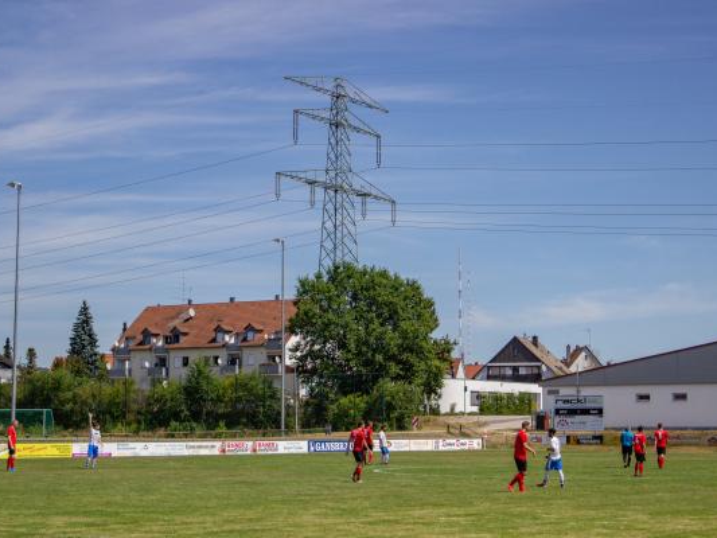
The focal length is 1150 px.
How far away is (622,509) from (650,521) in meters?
3.04

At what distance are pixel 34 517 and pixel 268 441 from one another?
4709 centimetres

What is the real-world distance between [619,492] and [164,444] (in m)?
38.5

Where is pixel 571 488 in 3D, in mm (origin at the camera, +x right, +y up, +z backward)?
(6442, -6669, -34817)

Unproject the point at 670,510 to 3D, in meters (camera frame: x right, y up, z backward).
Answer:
(7.26, -5.62, -26.75)

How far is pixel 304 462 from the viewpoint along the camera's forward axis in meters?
56.6

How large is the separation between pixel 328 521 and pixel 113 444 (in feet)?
138

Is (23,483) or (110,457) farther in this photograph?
(110,457)

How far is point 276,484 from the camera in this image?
121 feet

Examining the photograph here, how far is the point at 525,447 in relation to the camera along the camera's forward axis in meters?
33.7

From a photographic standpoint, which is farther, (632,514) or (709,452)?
(709,452)

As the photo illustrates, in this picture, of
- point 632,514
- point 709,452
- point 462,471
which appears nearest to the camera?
point 632,514

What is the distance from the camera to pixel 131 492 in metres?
32.3

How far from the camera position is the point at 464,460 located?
189ft

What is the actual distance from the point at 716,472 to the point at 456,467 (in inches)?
425

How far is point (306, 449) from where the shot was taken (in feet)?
240

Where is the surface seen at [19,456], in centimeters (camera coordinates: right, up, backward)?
(-1804, -999, -6068)

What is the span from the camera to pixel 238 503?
93.6 ft

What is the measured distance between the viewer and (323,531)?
21.9 m

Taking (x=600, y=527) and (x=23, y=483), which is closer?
(x=600, y=527)

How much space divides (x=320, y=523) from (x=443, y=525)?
250 centimetres

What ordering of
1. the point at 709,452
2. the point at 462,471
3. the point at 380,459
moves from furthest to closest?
1. the point at 709,452
2. the point at 380,459
3. the point at 462,471

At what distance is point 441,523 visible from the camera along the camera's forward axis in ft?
77.3
